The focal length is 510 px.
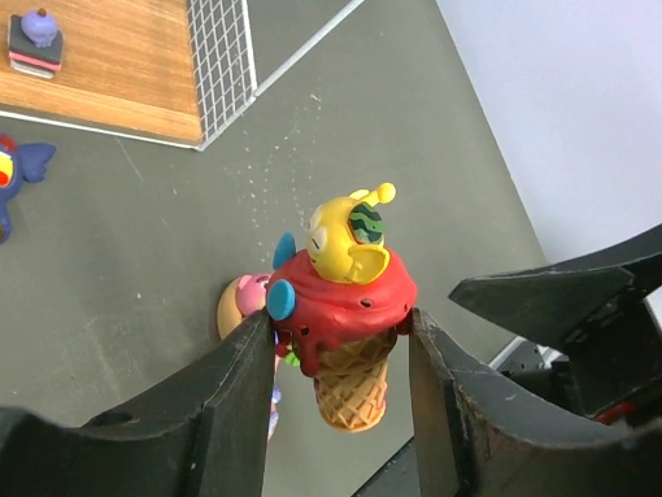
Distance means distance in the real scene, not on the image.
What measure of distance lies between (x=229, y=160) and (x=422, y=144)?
10.50 inches

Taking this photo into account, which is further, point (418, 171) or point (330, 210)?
point (418, 171)

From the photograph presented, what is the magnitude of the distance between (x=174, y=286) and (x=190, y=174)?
8.3 cm

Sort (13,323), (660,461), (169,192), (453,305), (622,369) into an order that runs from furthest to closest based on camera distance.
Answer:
1. (453,305)
2. (169,192)
3. (13,323)
4. (622,369)
5. (660,461)

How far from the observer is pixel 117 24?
1.122 ft

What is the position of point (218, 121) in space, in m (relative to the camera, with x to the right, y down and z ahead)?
(-0.076, -0.086, 0.345)

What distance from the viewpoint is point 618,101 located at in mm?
649

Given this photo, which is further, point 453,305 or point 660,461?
point 453,305

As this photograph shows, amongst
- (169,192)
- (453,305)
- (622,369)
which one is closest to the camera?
(622,369)

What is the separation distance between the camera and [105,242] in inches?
12.07

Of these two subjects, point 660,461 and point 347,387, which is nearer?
point 660,461

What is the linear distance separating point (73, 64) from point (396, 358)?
32.9 cm

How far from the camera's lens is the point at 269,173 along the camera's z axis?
1.347 feet

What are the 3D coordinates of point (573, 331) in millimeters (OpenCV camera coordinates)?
(124, 42, 255)

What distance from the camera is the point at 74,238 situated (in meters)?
0.295

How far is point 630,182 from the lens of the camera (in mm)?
665

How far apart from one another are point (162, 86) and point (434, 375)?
31.6cm

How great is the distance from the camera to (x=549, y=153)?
2.369 ft

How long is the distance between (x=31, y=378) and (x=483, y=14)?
729 mm

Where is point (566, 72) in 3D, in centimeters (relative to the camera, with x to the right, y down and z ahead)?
(31.9, -23.9, 68.1)

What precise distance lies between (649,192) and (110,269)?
65.6 centimetres

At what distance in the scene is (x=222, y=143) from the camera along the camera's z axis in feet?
1.272

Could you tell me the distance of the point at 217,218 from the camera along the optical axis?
365 millimetres
